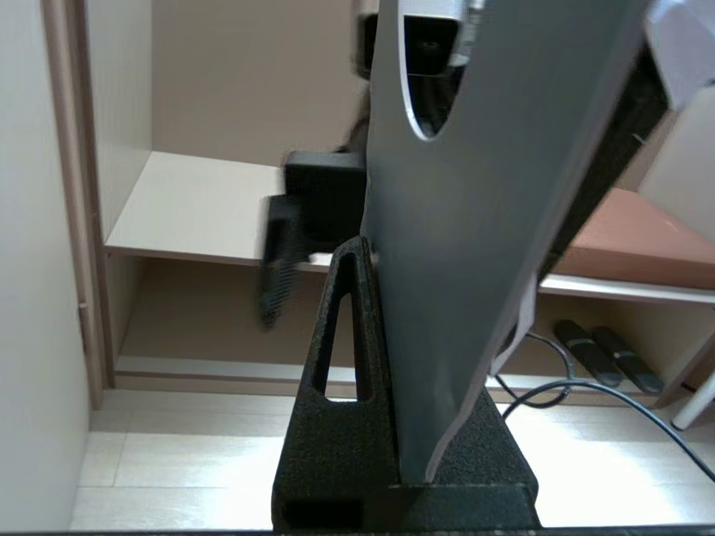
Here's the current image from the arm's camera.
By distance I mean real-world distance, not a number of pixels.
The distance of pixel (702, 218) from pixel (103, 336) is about 1.6 m.
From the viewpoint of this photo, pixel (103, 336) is 1.0 m away.
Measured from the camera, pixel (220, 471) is 1.0 m away.
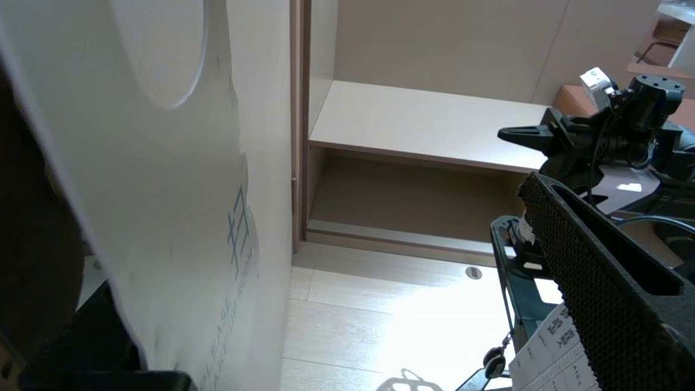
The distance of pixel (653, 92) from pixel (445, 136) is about 0.8 m.
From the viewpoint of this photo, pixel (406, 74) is 1.5 m away.
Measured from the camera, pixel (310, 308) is 1.2 m away.
